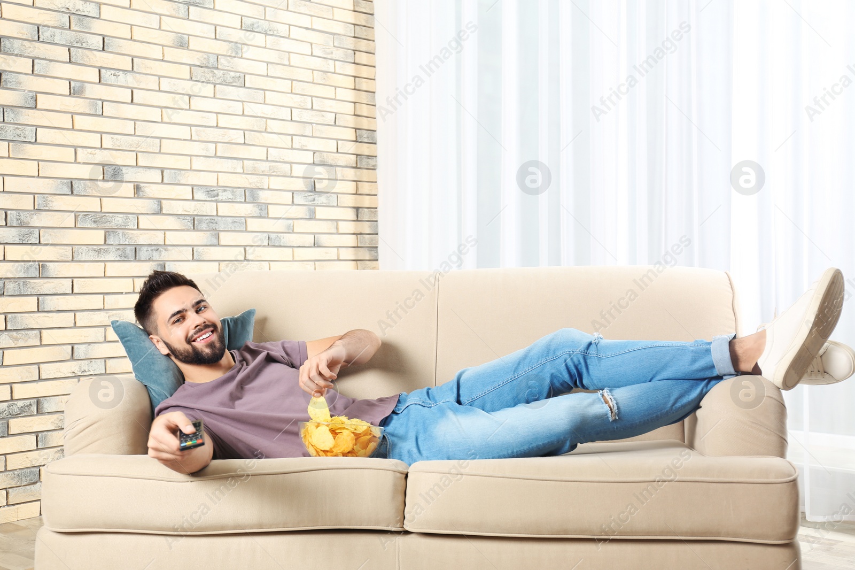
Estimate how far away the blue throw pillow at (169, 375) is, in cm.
190.8
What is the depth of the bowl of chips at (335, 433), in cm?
161.2
